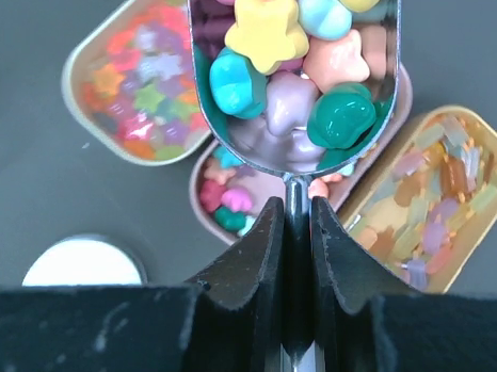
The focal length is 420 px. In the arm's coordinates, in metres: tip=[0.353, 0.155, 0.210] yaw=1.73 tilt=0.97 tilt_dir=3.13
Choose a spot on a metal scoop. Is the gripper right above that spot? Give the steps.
Metal scoop: at (288, 157)
Spot straight below the gripper: (245, 193)
Offset right in the picture ≈ -0.008 m (measured parallel to the ground, though from here the point appears right of the landing spot)
Offset up in the picture ≈ 0.017 m
Picture right, in the arm's axes = (cos(yaw), sin(yaw)) = (cos(1.73), sin(1.73)) = (-0.159, 0.987)
Picture up, in the arm's axes = (-sin(yaw), cos(yaw)) = (-0.987, -0.159)
Move = offset right × picture right + offset up × picture up = -0.008 × (-0.159, 0.987) + 0.017 × (-0.987, -0.159) = (-0.016, -0.011) m
Target = tip + move = (0.353, 0.155) + (-0.016, -0.011) = (0.337, 0.144) m
Length of the move = √((-0.016)² + (-0.011)²) = 0.019 m
Lined up (within 0.02 m)? 0.019 < 0.02, so yes
